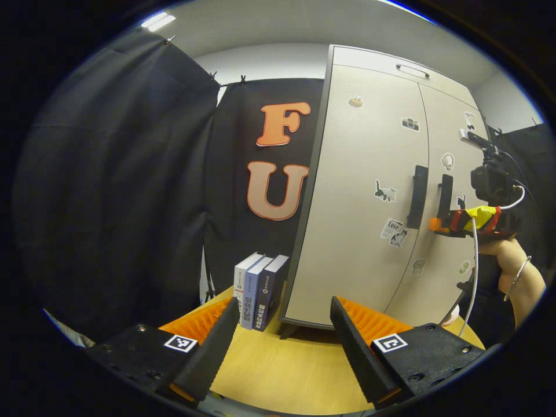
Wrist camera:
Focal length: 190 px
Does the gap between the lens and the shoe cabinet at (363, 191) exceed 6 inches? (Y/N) Y
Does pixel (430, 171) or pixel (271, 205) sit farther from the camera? Pixel (271, 205)
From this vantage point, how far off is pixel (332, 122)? 14.8 inches
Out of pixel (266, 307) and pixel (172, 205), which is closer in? Pixel (266, 307)
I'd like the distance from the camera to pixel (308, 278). 16.0 inches
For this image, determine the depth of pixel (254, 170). 40.3 inches
